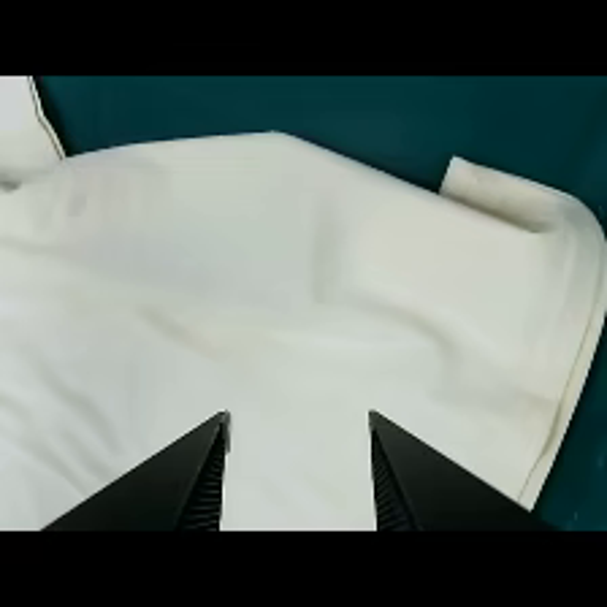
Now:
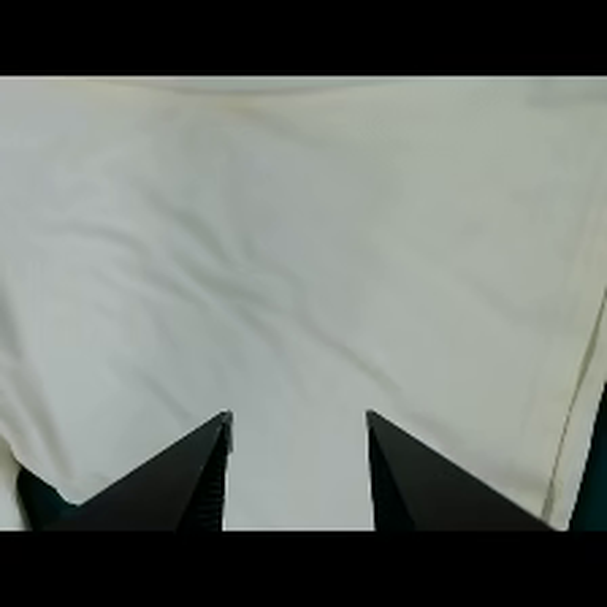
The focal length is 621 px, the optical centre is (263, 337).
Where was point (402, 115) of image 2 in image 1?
[326, 356]
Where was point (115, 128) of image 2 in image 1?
[30, 284]
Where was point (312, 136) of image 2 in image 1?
[237, 351]
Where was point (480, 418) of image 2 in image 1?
out of view
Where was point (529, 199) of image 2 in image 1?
hidden
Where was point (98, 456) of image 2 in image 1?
out of view
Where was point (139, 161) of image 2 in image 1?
[53, 325]
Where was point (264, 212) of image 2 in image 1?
[180, 411]
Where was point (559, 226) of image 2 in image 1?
hidden
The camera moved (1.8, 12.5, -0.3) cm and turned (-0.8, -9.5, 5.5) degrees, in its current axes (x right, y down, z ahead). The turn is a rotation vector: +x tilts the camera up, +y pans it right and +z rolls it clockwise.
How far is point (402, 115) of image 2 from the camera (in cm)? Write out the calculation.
Match in image 1: (326, 356)
Lens distortion: small
Without the rotation = (326, 356) rotated by (0.8, 9.5, -5.5) degrees = (434, 336)
Parallax in y = 336 - 115 = 221 px
Pixels from centre = 336 - 337 = -1 px
Depth = (focal length · move down - pixels from centre · move ahead) / parallax = (621 · 12.5 - (-1) · (-0.3)) / 221 = (7762.5 - 0.3) / 221 = 7762.2 / 221 = 35.1 cm
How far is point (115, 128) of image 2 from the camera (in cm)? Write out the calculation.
Match in image 1: (30, 284)
Lens distortion: small
Without the rotation = (30, 284) rotated by (0.8, 9.5, -5.5) degrees = (137, 295)
Parallax in y = 295 - 128 = 167 px
Pixels from centre = 295 - 337 = -42 px
Depth = (focal length · move down - pixels from centre · move ahead) / parallax = (621 · 12.5 - (-42) · (-0.3)) / 167 = (7762.5 - 12.6) / 167 = 7749.9 / 167 = 46.4 cm
